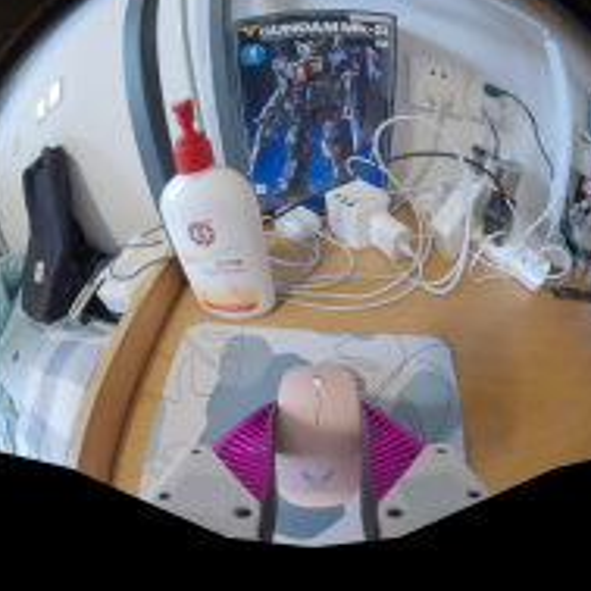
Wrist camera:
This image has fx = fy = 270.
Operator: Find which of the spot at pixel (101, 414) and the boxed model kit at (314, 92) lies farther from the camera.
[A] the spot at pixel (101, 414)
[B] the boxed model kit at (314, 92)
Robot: [B]
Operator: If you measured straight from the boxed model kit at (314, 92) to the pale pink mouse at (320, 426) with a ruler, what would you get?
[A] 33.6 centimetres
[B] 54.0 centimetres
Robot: [A]
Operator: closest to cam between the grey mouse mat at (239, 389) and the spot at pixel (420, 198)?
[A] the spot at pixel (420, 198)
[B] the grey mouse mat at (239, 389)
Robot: [B]
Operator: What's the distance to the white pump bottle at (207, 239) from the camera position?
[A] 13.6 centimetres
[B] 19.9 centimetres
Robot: [B]
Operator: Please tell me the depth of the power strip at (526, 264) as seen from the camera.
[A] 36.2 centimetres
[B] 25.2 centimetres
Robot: [B]
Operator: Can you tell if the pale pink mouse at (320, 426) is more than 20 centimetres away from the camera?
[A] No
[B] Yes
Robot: [A]
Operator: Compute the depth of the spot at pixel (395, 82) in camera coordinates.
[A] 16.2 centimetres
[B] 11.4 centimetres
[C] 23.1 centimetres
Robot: [C]
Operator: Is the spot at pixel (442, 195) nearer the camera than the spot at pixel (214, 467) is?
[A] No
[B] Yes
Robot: [A]
